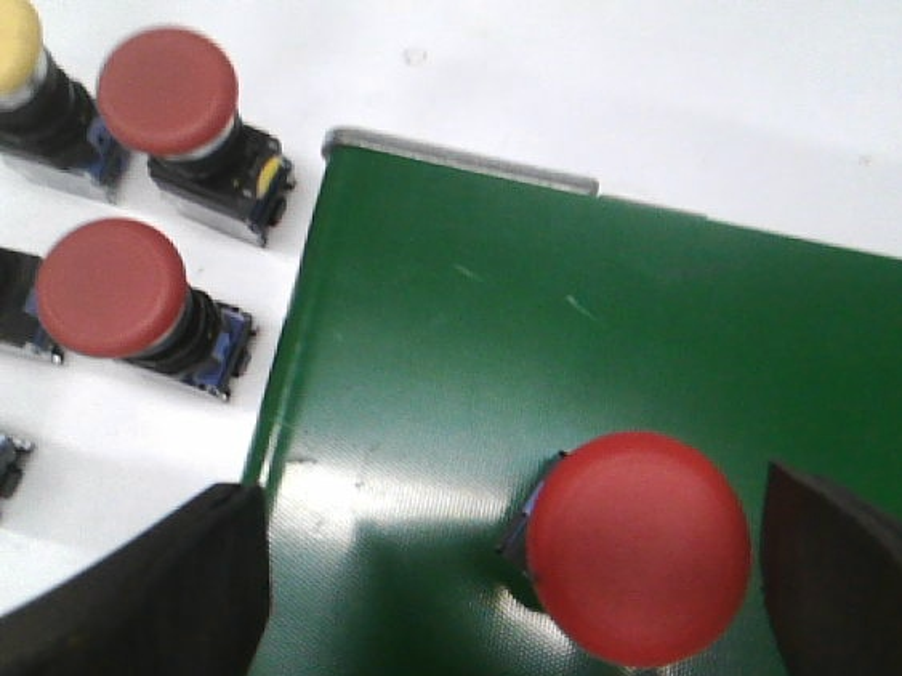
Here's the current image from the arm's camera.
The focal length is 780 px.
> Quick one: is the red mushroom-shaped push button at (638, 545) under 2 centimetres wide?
No
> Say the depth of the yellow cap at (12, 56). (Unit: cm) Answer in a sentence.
From where the picture was taken, the yellow cap at (12, 56) is about 22.1 centimetres away.
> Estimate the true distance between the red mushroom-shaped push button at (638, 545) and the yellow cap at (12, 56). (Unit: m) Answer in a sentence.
From the red mushroom-shaped push button at (638, 545) to the yellow cap at (12, 56) it is 0.219 metres.
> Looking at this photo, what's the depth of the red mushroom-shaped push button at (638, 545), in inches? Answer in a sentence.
The distance from the camera to the red mushroom-shaped push button at (638, 545) is 4.8 inches.
